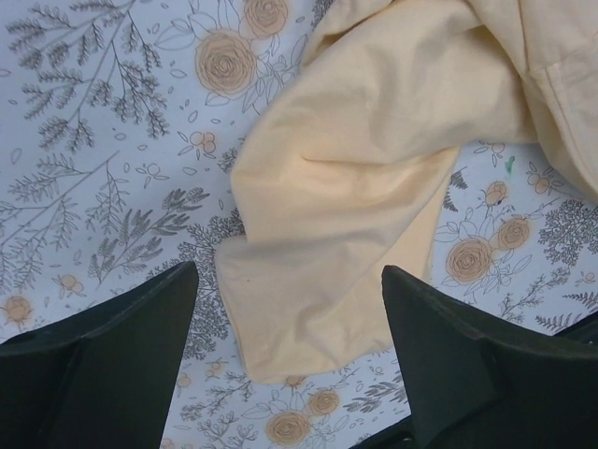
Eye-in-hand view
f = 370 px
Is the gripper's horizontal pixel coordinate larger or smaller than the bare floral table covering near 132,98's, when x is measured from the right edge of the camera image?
Smaller

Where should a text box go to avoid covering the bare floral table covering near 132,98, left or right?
Right

